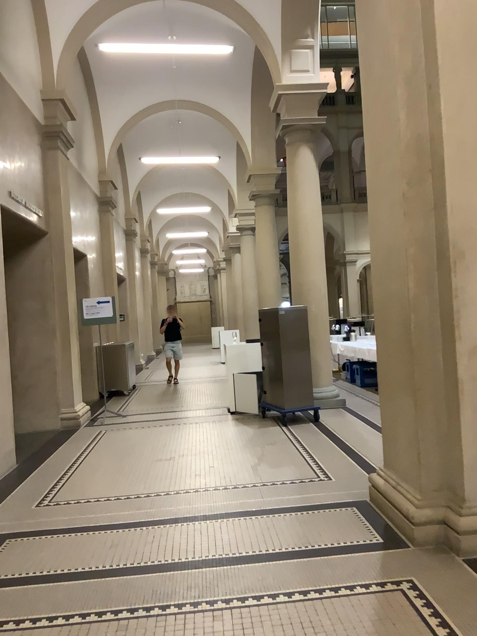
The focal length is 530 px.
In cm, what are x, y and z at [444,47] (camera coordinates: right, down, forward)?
(119, -156, 308)

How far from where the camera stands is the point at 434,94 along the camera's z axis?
311cm

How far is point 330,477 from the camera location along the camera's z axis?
4.39 metres

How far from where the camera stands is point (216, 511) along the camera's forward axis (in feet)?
12.4

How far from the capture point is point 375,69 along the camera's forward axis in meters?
3.54

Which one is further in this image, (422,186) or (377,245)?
(377,245)

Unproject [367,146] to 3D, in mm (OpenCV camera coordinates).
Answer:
(888, -1174, 3672)

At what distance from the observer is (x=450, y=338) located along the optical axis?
312 cm

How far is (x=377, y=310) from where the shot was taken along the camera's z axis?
11.4 ft

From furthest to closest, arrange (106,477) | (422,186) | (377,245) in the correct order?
(106,477)
(377,245)
(422,186)

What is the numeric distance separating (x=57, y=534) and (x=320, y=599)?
1895 millimetres

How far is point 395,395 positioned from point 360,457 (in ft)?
5.43

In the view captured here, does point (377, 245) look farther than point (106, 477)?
No

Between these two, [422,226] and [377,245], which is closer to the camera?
[422,226]

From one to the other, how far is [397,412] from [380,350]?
1.37 ft

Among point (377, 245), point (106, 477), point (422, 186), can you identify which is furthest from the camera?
point (106, 477)

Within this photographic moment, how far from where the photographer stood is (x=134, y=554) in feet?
10.5

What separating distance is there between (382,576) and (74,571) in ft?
5.59

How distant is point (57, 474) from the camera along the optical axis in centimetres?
485

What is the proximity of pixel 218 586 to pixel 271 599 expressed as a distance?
0.98ft

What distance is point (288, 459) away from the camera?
4914mm

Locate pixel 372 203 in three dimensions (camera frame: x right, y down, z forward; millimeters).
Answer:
(866, -731, 3449)

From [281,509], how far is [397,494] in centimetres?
85
